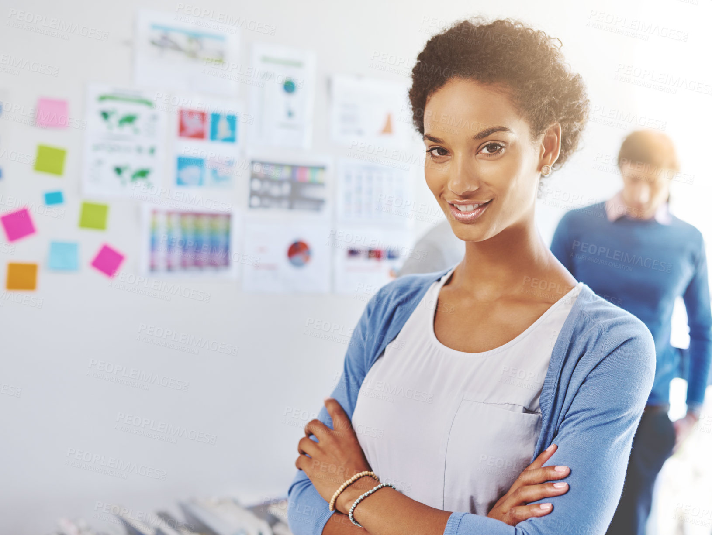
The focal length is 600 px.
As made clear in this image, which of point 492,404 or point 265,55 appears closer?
point 492,404

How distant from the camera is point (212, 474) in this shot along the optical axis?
7.32ft

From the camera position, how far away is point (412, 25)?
2500 mm

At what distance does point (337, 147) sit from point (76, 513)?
1.64m

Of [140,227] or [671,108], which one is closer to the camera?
[140,227]

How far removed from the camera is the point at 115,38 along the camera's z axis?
2.04 m

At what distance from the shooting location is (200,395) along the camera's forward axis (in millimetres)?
2209

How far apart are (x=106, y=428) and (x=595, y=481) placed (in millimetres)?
1753

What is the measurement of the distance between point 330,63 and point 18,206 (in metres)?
1.26

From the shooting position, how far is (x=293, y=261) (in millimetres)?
2357

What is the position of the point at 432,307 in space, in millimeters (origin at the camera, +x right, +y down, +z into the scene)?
(145, 76, 1129)

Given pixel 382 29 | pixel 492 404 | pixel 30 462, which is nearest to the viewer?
pixel 492 404

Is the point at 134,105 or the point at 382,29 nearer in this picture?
the point at 134,105

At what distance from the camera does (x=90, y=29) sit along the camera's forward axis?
6.57ft

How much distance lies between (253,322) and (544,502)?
160 centimetres

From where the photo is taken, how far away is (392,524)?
0.90 metres

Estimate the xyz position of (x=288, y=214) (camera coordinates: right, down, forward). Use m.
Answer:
(-0.26, -0.21, 2.34)

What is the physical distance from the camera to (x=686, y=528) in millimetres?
2648

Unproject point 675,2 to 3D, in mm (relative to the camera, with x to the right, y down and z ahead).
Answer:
(1431, -1189, 2670)

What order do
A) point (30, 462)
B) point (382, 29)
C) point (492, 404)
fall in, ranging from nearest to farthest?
point (492, 404), point (30, 462), point (382, 29)

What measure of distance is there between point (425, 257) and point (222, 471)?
1.22 meters

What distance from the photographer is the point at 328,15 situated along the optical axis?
2355 millimetres

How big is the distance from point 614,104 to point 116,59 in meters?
2.13
